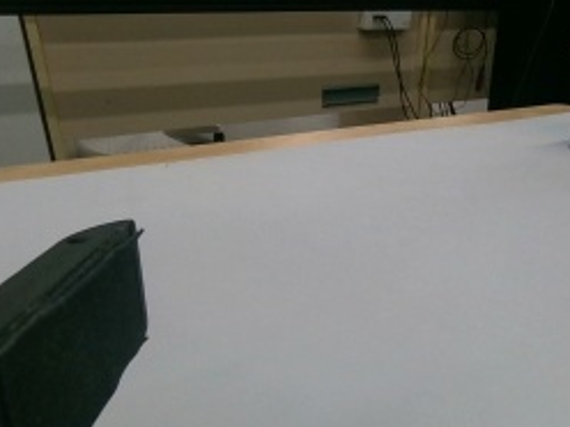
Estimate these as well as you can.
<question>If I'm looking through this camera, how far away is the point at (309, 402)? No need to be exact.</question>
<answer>8 inches</answer>
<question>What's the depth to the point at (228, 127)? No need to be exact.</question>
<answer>61 inches</answer>
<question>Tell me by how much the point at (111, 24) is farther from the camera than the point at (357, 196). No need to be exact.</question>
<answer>37 inches</answer>
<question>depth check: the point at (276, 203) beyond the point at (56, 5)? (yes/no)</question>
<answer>no</answer>
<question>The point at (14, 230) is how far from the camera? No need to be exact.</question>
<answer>13 inches</answer>
